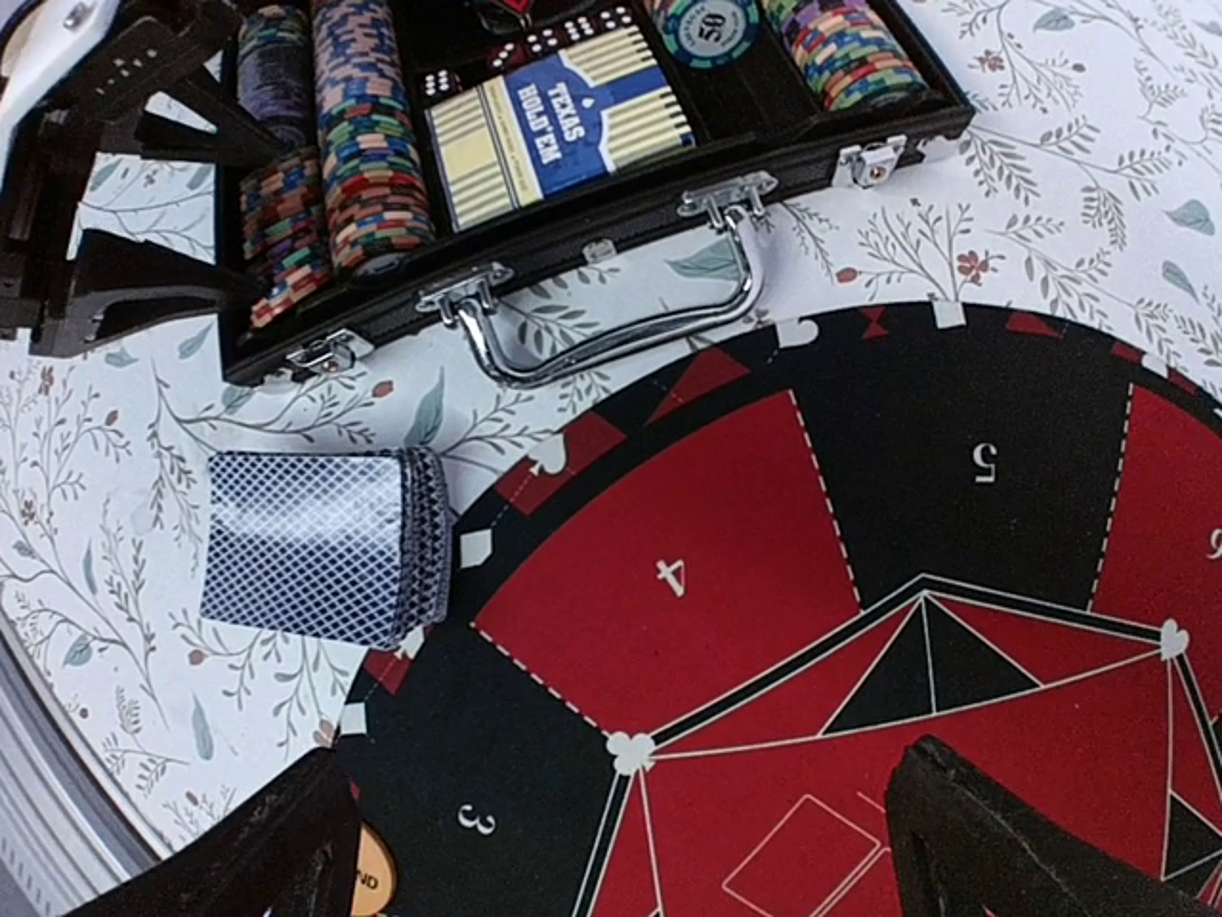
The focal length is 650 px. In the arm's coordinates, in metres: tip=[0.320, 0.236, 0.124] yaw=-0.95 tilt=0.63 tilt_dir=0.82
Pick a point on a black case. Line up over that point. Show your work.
Black case: pixel (757, 119)
Going straight down, the gripper lands at: (673, 674)
Error right in the picture ≈ 0.043 m
Error up in the picture ≈ 0.201 m
Picture right, in the arm's axes = (cos(yaw), sin(yaw)) = (cos(-0.95), sin(-0.95)) = (0.582, -0.813)
Picture up, in the arm's axes = (-sin(yaw), cos(yaw)) = (0.813, 0.582)
Move = error right * picture right + error up * picture up = 0.043 * (0.582, -0.813) + 0.201 * (0.813, 0.582) = (0.188, 0.082) m
Target = tip + move = (0.320, 0.236) + (0.188, 0.082) = (0.508, 0.318) m
Length of the move = sqrt(0.188^2 + 0.082^2) = 0.205 m
Lined up before moving (within 0.02 m)? 0.205 >= 0.02, so no
